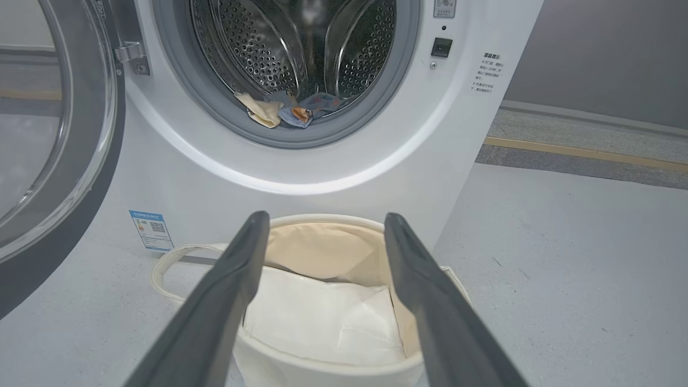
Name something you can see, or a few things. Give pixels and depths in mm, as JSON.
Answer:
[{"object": "steel drum", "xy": [243, 48], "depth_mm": 701}, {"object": "small blue label", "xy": [151, 231], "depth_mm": 571}]

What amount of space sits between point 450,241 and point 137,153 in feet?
2.468

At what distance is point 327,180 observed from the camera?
0.500 metres

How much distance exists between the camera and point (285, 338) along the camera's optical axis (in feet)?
1.434

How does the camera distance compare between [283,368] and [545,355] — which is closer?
[283,368]

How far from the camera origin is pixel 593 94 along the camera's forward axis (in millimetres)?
1287

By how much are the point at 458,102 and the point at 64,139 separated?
0.470 metres

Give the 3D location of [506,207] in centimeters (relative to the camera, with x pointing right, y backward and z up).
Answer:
(54.8, -98.6, -4.7)

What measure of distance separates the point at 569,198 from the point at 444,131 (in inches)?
37.72

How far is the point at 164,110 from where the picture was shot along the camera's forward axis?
1.407 feet

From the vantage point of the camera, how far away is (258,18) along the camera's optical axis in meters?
0.667

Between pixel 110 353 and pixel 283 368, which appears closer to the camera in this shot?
pixel 283 368

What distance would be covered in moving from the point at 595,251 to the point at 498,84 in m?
0.785

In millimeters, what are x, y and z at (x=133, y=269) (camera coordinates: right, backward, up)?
(-459, -608, -165)

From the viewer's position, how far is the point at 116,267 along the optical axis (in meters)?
0.605

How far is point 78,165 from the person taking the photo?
26.9 cm

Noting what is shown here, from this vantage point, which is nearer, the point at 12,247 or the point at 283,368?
the point at 12,247

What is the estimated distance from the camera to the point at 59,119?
277 millimetres
